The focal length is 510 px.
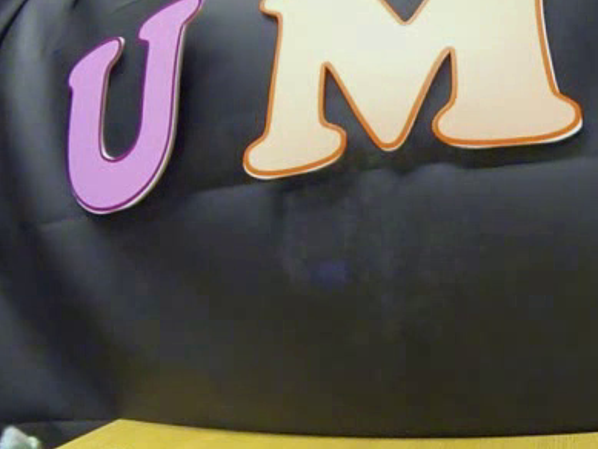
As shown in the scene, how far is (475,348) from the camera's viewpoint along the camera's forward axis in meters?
0.472

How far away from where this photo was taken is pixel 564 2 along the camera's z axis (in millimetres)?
470

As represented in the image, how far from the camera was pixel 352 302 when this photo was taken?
52.7 centimetres

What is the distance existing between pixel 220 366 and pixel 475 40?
51.4cm

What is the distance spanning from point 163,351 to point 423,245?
384 mm

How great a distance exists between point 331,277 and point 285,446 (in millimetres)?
222

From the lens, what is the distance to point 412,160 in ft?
1.647

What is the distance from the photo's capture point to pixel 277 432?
22.60 inches

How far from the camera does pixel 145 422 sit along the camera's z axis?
2.216ft

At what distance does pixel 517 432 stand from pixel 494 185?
1.007ft

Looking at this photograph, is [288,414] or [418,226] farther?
[288,414]

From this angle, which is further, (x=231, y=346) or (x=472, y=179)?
(x=231, y=346)

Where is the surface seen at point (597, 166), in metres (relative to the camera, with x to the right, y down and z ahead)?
(0.289, -0.076, 0.429)

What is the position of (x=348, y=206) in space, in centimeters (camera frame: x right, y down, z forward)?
(5.2, -2.0, 53.0)

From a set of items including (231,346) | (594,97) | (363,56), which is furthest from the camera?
(231,346)

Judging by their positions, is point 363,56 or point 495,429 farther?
point 363,56

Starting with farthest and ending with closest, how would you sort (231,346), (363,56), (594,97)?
(231,346), (363,56), (594,97)

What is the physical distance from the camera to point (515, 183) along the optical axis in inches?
18.14

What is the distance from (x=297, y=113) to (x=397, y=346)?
0.313 m

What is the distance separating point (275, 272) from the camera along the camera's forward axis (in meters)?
0.565

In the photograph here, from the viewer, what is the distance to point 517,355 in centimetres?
45.4

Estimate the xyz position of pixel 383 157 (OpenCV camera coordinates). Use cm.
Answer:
(8.5, -7.8, 51.5)

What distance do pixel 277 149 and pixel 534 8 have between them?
334 mm
